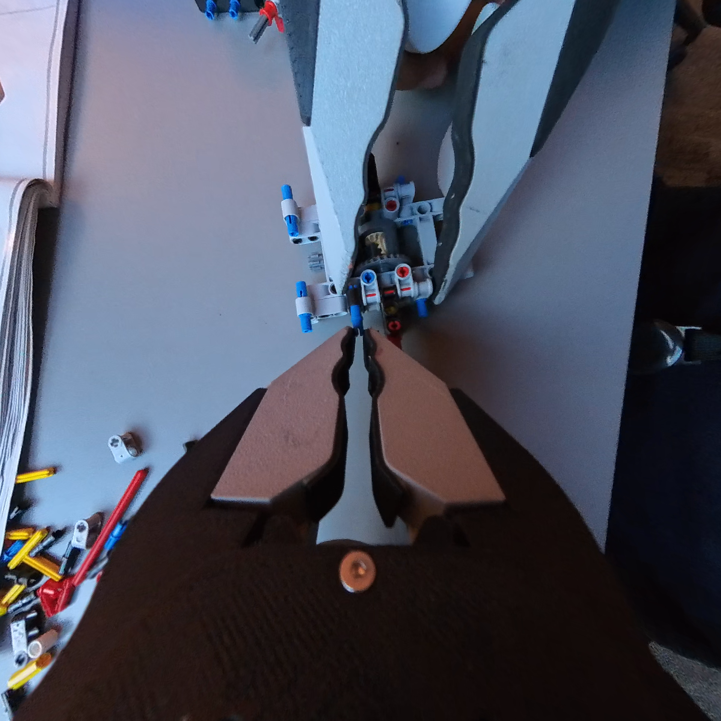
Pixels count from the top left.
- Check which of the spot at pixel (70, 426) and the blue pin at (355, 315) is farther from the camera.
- The spot at pixel (70, 426)
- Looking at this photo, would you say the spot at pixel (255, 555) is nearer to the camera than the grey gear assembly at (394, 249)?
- Yes
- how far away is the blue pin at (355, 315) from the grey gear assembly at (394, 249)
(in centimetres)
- Roughly 3.7 cm
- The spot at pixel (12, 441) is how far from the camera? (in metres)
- Roughly 0.166 m
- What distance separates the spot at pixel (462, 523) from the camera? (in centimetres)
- Roughly 6.0 cm
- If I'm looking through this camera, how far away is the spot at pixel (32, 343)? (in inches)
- Roughly 7.0 in
